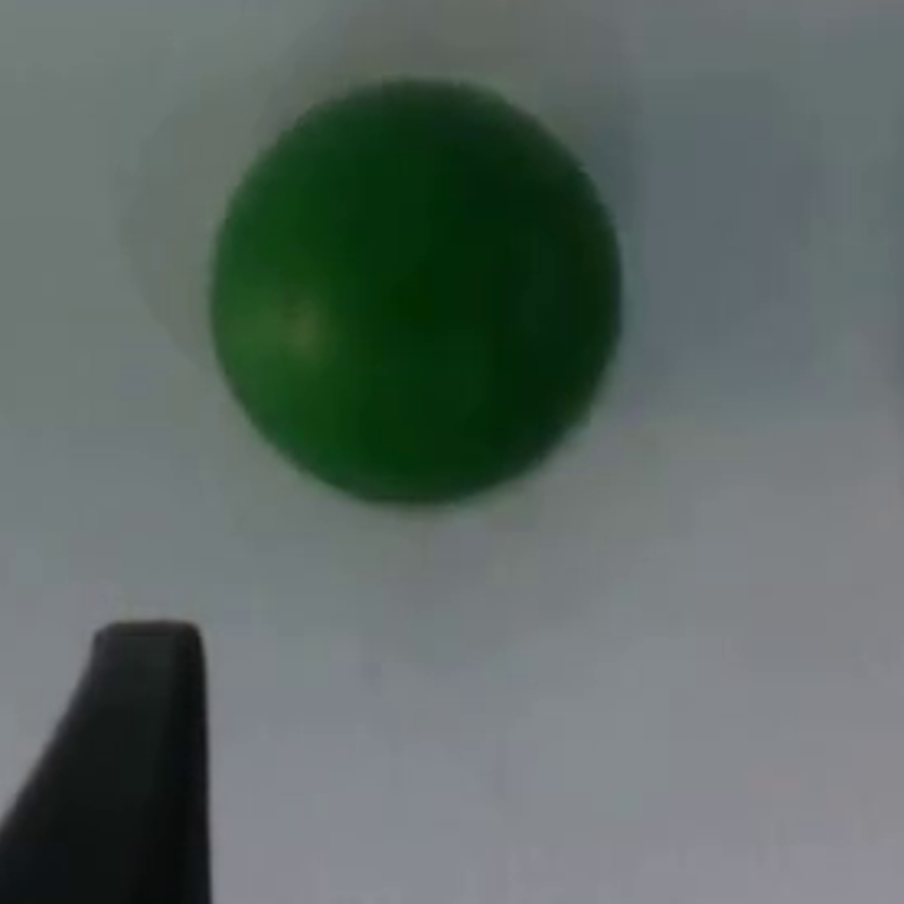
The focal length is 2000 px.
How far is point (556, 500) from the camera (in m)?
0.232
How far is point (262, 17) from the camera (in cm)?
23.6
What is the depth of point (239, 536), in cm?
23.1
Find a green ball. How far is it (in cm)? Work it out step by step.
Position in the image: (416, 288)
Edges: (270, 439), (560, 148)
Size in pixels = sqrt((560 - 270)^2 + (439 - 148)^2) = 411 px
Physical size: about 4.2 cm
Distance from the camera = focal length * physical size / size in pixels = 2000 * 4.2 / 411 = 20.4 cm
